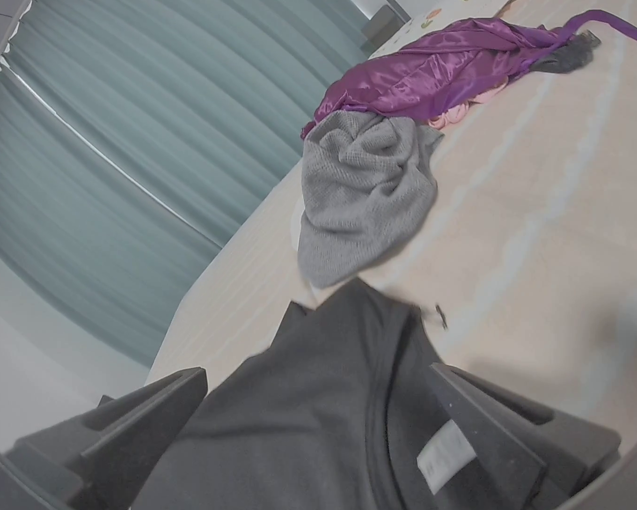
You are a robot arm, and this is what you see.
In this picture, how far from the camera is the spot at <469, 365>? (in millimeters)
Somewhere near 112 millimeters.

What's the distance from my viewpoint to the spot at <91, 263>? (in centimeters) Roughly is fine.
144 centimeters from the camera.

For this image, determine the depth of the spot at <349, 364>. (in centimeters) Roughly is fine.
16 centimeters.

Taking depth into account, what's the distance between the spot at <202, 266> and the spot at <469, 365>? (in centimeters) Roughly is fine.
About 174 centimeters apart.

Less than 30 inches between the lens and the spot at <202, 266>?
nope

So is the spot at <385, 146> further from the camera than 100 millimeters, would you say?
yep

